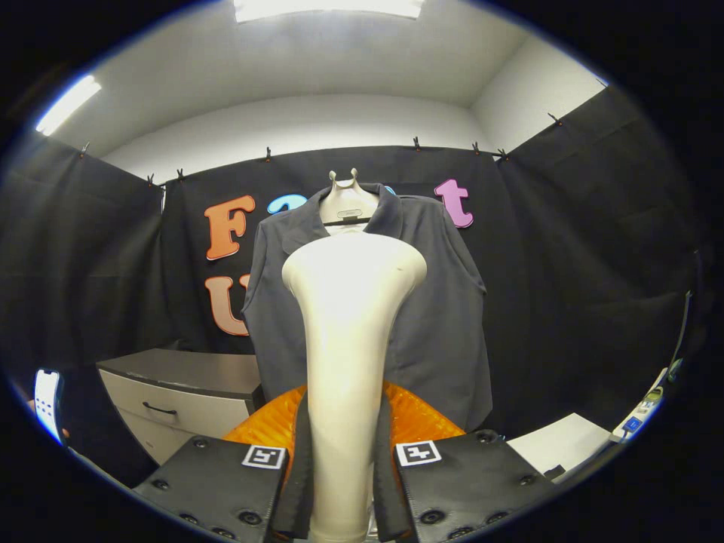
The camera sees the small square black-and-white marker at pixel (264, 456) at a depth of 5.3 centimeters.
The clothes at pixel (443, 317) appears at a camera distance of 41.6 centimeters.
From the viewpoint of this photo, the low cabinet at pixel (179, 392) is 35.8 centimeters away.
